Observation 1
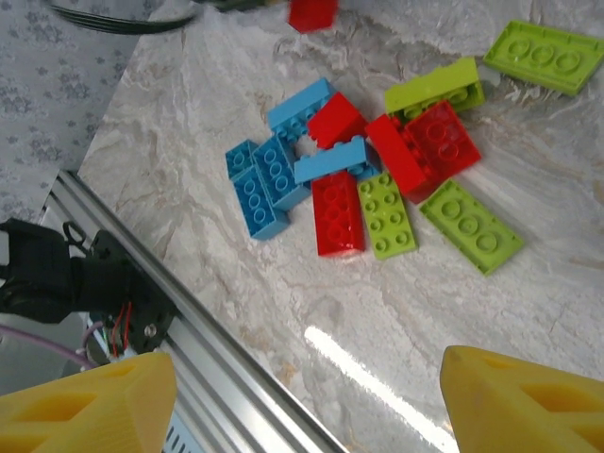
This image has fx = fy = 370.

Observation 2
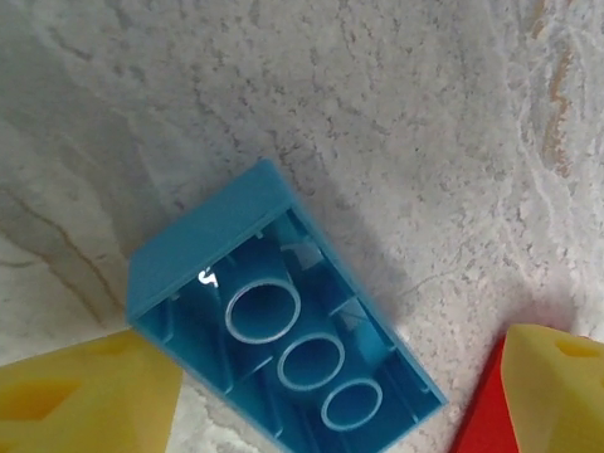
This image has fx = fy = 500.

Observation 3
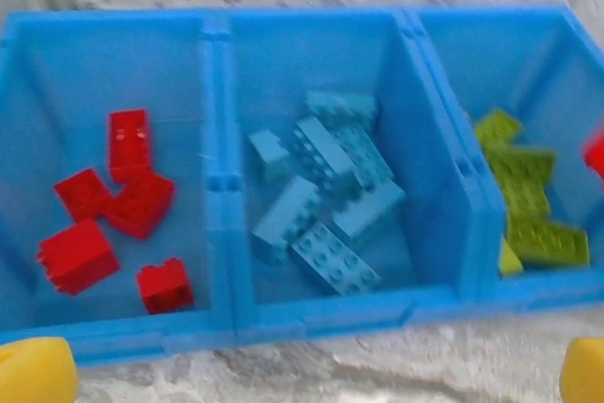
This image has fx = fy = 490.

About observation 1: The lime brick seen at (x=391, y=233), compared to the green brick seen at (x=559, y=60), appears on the left side in the image.
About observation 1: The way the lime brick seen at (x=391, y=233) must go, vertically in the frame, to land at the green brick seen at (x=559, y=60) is up.
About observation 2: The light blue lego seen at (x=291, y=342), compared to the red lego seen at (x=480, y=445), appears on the left side in the image.
